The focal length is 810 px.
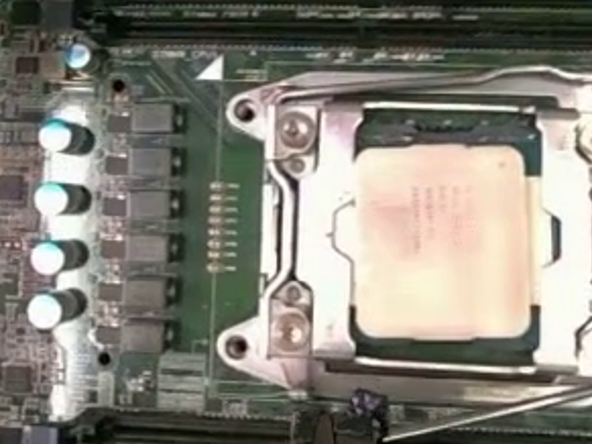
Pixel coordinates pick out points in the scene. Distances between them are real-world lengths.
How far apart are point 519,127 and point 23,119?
0.397 feet

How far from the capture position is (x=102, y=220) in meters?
0.198

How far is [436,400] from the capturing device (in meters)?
0.191

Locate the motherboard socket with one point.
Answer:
(446, 235)

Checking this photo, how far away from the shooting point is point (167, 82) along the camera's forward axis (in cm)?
19.6

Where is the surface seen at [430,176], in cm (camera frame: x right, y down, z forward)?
(3.0, -1.1, 18.4)

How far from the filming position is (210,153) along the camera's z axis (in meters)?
0.196

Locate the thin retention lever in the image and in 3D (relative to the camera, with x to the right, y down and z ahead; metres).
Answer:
(527, 406), at (0.052, 0.041, 0.189)

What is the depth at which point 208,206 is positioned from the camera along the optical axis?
0.196 m

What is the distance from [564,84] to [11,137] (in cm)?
13.5

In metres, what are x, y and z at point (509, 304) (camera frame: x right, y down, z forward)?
(0.047, 0.018, 0.183)

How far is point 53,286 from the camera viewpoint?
0.199m

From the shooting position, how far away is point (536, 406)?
18.9cm

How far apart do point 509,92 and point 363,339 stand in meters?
0.067

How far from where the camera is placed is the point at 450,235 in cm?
18.4

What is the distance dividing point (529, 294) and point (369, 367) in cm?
4.0
